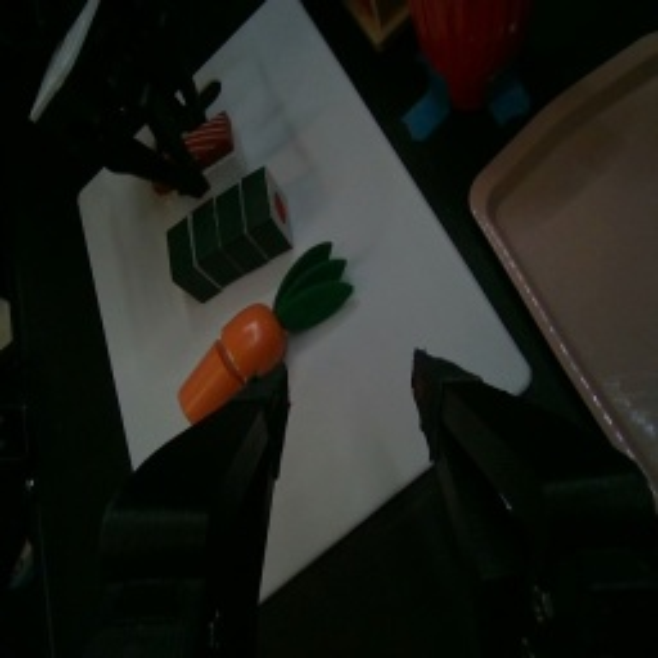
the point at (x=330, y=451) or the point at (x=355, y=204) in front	the point at (x=330, y=451)
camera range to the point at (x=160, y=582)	7.0 cm
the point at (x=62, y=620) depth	31.8 cm
